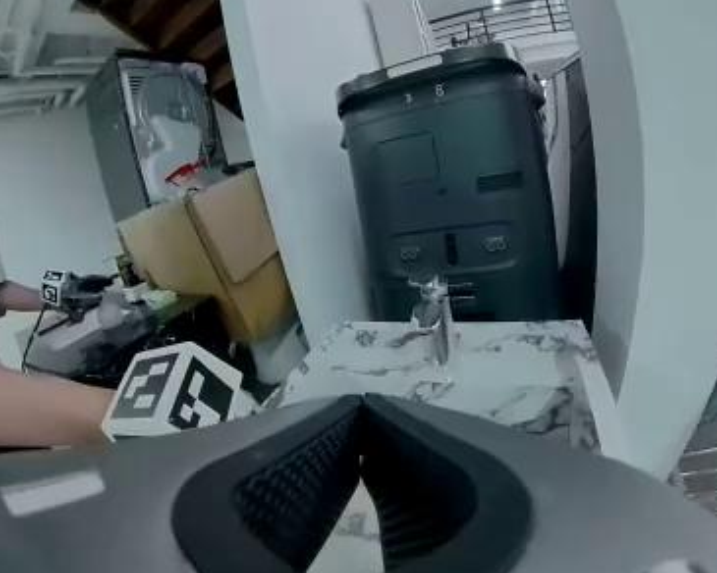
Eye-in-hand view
point (x=311, y=148) observed depth ... 892 mm.
point (x=405, y=222) → the large dark bin near (x=450, y=187) length ... 154 mm.
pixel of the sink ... Not visible.
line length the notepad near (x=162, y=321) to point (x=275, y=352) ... Not in frame.
